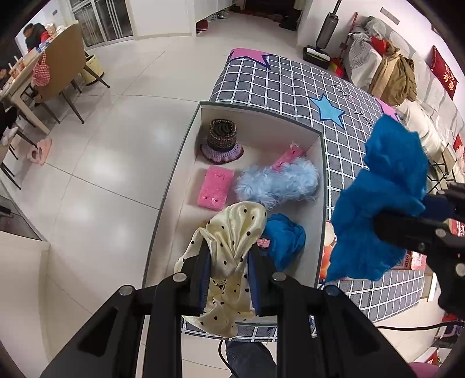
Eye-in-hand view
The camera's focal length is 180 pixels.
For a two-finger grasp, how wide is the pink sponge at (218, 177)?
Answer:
~0.042 metres
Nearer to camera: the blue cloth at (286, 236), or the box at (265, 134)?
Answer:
The blue cloth
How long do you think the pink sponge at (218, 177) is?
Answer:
~0.071 metres
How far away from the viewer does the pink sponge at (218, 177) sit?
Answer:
~0.287 metres
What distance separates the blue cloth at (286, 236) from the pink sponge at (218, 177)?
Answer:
~0.139 metres
